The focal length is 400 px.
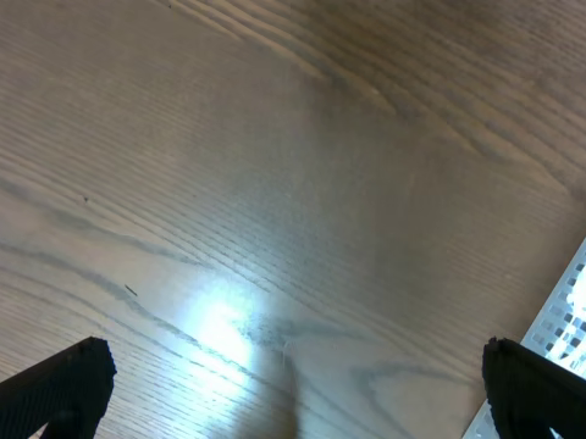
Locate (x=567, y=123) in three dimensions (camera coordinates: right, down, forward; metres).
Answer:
(0.225, -0.079, 0.322)

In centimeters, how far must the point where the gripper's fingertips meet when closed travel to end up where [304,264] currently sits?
24.4

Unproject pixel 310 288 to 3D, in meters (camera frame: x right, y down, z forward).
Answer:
(0.015, 0.059, 0.341)

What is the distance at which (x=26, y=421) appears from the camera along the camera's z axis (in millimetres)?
67

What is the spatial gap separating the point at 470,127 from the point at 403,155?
0.059 m

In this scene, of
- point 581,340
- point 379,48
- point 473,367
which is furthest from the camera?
point 473,367

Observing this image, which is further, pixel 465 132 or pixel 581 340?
pixel 465 132

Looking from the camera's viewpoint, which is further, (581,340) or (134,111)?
(134,111)

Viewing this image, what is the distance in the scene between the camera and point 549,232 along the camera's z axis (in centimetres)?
33.2

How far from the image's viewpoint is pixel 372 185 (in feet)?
1.085

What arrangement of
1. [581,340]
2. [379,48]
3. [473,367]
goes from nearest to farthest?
[581,340] → [379,48] → [473,367]

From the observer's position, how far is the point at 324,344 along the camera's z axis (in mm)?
346

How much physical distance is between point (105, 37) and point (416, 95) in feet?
0.847

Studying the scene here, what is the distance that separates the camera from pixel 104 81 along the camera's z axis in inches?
12.79

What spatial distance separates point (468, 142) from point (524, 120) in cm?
4.9

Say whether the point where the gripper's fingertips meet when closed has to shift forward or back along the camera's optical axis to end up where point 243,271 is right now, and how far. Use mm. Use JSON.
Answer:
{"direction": "forward", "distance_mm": 246}

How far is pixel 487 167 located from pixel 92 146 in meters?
0.330

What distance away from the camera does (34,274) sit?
1.131ft

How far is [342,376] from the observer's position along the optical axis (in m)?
0.349

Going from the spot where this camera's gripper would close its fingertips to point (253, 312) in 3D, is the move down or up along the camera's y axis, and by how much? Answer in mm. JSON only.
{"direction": "down", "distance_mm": 47}

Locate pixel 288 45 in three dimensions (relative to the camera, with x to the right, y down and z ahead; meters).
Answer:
(-0.003, -0.140, 0.319)

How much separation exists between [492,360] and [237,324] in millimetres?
278

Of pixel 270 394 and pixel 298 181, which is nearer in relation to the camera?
pixel 298 181

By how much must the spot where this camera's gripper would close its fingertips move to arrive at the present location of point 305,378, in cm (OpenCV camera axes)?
(1.2, 10.7, 25.5)

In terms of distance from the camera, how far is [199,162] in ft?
1.086

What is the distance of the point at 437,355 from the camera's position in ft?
1.133

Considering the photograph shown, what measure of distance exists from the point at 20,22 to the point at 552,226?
472mm
